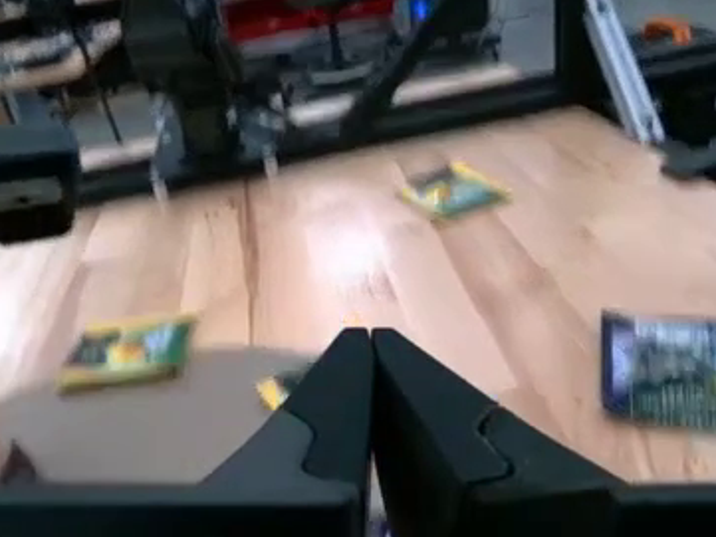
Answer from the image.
Which of the two, the point at column 147, row 72 or the point at column 554, row 436, is further from the camera?
the point at column 147, row 72

Give me the range from the camera to the point at column 207, row 46. (Unit: centimeters)
~54 cm

How far from the camera would you say the point at column 597, row 96 is, in centimeters?
~62 cm

Depth estimate for the point at column 580, row 50, please. (Unit: centimeters)
~61 cm

Looking at this photo, is the point at column 90, row 534 or the point at column 42, row 24 farther from where the picture was taken?
the point at column 42, row 24

